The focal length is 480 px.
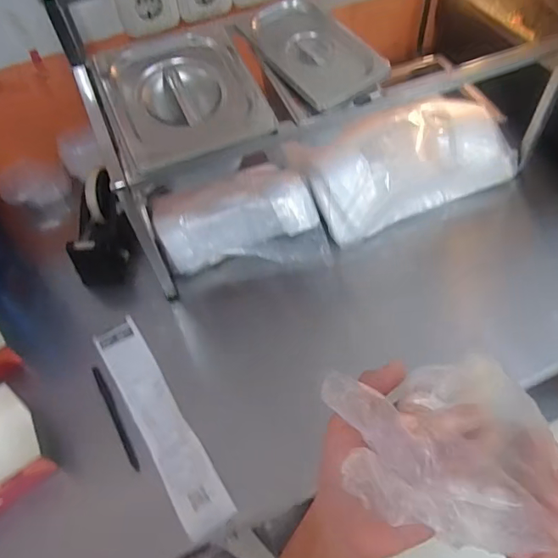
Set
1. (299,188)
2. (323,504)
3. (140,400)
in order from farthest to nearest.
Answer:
(299,188)
(140,400)
(323,504)

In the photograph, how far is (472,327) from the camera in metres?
0.818

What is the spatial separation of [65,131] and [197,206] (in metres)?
0.266

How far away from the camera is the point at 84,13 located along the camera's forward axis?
2.184ft

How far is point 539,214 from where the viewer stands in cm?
76.9

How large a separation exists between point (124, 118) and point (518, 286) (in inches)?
25.93

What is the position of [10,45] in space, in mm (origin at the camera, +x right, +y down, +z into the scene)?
(-369, -321, 663)

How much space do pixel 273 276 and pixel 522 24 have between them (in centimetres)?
56.2

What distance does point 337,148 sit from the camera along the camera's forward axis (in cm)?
69.9

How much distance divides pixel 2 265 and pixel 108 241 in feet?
0.686

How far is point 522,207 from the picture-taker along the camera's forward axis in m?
0.772

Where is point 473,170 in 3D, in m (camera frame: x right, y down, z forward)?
(0.291, -0.162, 0.721)

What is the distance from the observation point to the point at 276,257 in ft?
2.306

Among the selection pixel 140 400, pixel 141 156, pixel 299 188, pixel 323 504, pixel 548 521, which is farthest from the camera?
pixel 299 188

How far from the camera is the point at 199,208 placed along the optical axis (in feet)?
2.218

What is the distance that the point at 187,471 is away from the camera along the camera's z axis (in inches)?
21.50

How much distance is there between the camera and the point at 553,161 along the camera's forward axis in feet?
2.425

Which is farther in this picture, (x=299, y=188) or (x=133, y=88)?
(x=299, y=188)

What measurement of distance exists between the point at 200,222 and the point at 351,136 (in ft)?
0.834

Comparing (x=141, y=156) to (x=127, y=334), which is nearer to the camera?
(x=141, y=156)

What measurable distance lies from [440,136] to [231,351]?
1.485 feet

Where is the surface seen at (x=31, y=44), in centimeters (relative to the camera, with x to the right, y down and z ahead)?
(-34.8, -33.0, 67.8)

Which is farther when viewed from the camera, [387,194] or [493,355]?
[493,355]
